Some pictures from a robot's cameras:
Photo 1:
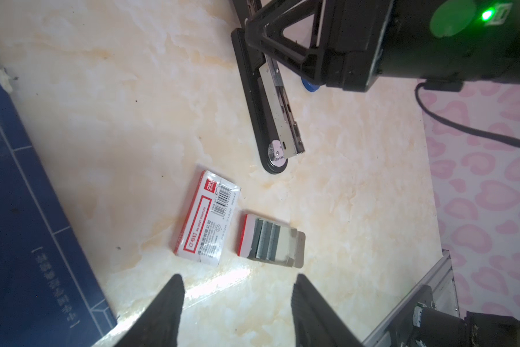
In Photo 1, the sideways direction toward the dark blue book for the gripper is left.
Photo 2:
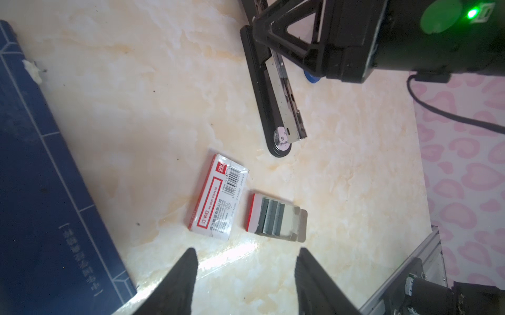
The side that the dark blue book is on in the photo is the left.
